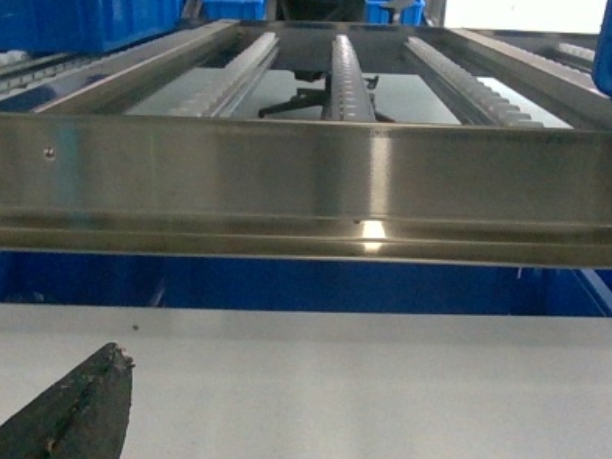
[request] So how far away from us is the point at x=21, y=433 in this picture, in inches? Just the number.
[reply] 3
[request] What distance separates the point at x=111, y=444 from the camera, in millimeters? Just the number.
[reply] 95
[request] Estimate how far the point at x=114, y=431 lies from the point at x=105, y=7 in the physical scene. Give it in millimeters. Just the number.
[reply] 903
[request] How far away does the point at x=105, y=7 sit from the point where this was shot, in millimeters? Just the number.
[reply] 889
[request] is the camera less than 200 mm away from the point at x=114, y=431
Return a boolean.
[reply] true
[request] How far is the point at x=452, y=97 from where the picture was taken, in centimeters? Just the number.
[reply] 75
